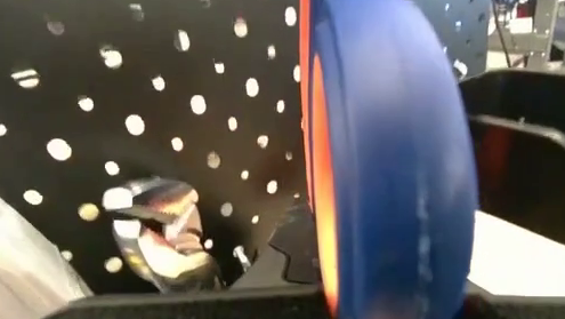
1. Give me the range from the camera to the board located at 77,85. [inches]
Around 5.0 in.
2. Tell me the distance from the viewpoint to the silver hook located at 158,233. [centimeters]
Around 13.8 cm.
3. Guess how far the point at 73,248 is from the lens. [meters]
Around 0.139 m.
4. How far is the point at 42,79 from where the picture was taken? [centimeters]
Around 12.1 cm.
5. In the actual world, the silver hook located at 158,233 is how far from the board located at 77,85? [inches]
Around 2.3 in.
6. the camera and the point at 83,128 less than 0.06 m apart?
No.
